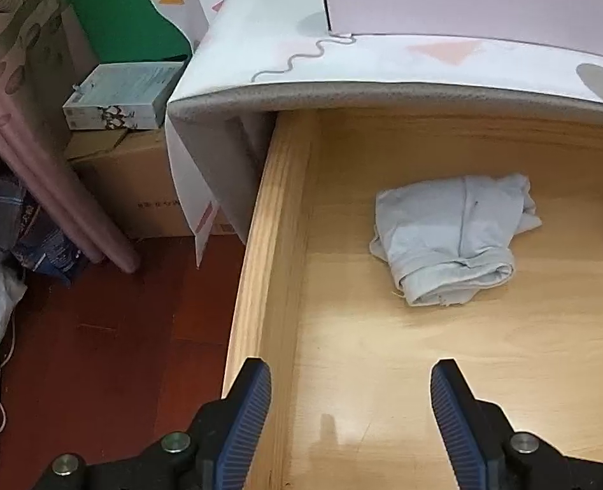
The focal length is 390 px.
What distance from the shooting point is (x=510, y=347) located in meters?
0.19

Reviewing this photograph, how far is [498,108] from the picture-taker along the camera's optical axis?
0.418 ft

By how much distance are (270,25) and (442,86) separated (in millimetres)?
90

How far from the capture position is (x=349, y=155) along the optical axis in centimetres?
27.5

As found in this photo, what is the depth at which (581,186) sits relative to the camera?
23.0 centimetres

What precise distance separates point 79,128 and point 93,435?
1.503 ft

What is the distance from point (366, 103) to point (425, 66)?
28 millimetres

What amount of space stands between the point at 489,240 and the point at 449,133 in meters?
0.11

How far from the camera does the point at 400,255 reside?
203mm

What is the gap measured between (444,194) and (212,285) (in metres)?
0.42

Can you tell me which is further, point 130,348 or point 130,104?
point 130,348

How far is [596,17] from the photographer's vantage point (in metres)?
0.11

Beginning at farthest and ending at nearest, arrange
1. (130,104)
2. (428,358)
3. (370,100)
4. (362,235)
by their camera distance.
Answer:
(130,104)
(362,235)
(428,358)
(370,100)

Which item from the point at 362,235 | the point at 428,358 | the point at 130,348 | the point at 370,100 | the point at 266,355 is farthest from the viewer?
the point at 130,348

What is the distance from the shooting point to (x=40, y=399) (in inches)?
21.22

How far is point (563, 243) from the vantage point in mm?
214

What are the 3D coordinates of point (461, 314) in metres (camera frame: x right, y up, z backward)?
(0.091, -0.040, -0.207)

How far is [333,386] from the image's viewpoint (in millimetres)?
202

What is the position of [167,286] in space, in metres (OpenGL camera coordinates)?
(-0.209, -0.062, -0.581)

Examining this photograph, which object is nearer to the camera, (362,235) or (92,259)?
(362,235)

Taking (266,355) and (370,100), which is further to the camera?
(266,355)

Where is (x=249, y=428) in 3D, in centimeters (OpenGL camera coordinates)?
(-1.3, -4.2, -8.4)

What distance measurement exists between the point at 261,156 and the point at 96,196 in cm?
43.6
